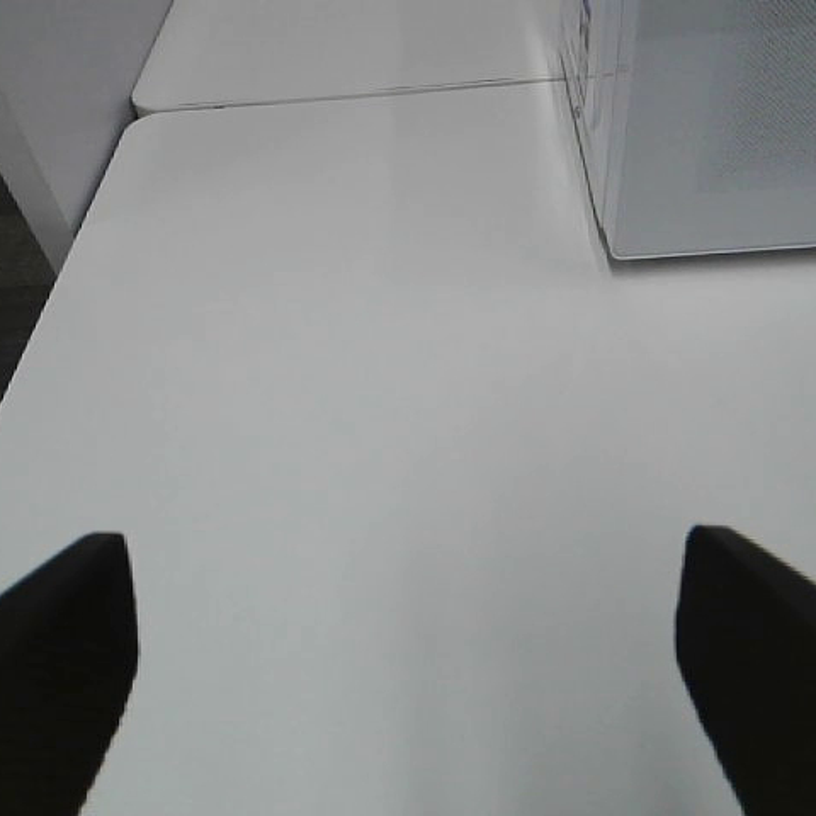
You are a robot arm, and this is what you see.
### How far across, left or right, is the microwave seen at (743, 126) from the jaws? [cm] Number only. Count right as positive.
+17.4

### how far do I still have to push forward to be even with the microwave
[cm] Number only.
33.7

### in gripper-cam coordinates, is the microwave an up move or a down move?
up

